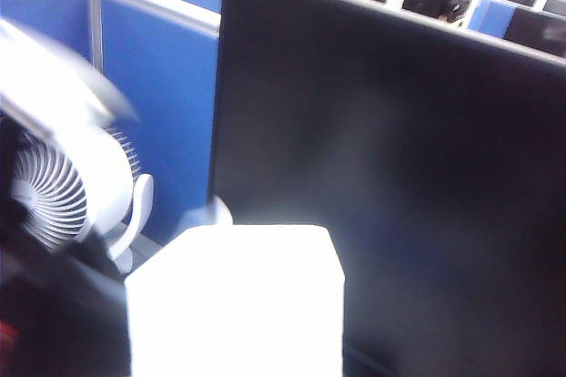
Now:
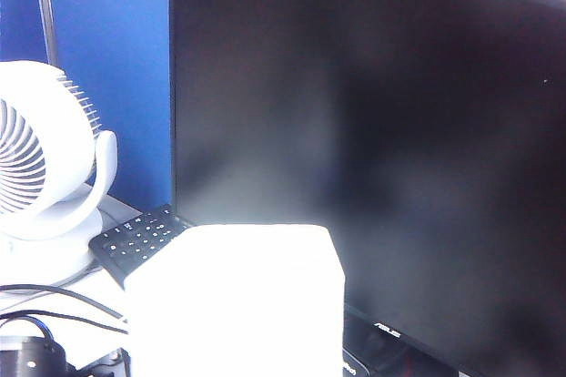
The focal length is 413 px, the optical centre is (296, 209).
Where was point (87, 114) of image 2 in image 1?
[129, 158]
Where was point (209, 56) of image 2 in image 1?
[248, 113]
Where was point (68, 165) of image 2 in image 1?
[108, 206]
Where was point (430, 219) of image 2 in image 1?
[461, 280]
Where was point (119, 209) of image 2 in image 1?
[149, 248]
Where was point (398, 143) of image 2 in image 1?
[429, 203]
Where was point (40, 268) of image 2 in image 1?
hidden
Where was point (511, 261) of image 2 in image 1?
[546, 329]
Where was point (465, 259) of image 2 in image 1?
[497, 324]
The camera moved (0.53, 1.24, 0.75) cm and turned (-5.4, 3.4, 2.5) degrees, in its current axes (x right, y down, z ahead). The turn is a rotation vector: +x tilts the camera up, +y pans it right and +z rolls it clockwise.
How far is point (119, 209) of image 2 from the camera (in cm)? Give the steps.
Match in image 1: (149, 248)
Lens distortion: small
Corrected for the turn = (149, 248) rotated by (5.4, -3.4, -2.5) degrees = (123, 216)
Disparity in y = 216 - 209 = 7 px, too small to triangulate
Depth ≈ 78.6 cm
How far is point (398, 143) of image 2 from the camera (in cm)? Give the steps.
Match in image 1: (429, 203)
Lens distortion: small
Corrected for the turn = (429, 203) rotated by (5.4, -3.4, -2.5) degrees = (402, 159)
Disparity in y = 159 - 143 = 16 px
Pixels from centre = 159 - 209 = -50 px
Depth = (focal length * move down - pixels from centre * move ahead) / disparity = (413 * 1.24 - (-50) * 0.75) / 16 = (512.12 - (-37.5)) / 16 = 549.62 / 16 = 34.4 cm
